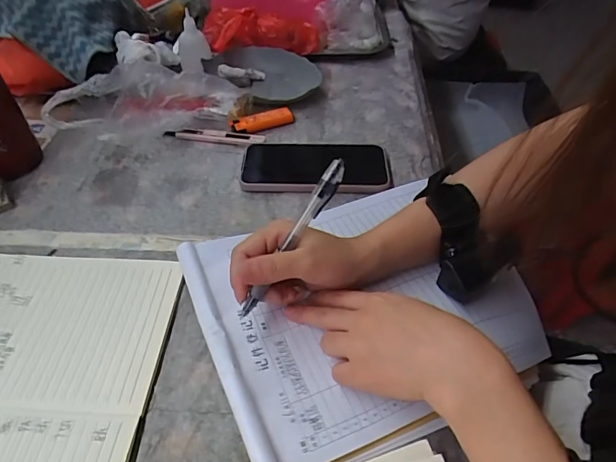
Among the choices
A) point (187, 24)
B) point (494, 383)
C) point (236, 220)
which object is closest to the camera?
point (494, 383)

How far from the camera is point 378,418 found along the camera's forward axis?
0.297 m

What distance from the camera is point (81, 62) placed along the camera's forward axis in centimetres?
54.0

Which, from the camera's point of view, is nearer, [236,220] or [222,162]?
[236,220]

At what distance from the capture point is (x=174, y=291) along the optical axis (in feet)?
1.211

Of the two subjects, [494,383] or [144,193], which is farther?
[144,193]

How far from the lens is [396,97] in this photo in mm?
590

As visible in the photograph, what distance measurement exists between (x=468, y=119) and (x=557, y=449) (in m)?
1.039

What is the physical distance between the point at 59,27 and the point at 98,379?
0.464m

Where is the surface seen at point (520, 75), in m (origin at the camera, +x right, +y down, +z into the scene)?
(0.536, -0.393, 1.090)

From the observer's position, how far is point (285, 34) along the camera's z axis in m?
0.617

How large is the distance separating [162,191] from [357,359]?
0.298 meters

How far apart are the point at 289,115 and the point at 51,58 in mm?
315

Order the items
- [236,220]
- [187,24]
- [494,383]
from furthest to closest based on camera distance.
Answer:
[187,24] → [236,220] → [494,383]

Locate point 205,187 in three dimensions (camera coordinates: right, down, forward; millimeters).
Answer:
(-113, -48, 469)

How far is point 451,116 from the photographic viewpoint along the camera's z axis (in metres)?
1.133

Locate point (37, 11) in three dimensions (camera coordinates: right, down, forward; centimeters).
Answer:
(-34.4, -27.9, 53.6)

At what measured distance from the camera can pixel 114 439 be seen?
28.3 cm

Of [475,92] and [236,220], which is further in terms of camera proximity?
[475,92]

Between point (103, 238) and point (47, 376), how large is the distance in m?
0.144

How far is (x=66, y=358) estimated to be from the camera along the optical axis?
0.325m

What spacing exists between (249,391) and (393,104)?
429mm

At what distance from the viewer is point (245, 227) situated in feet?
1.395
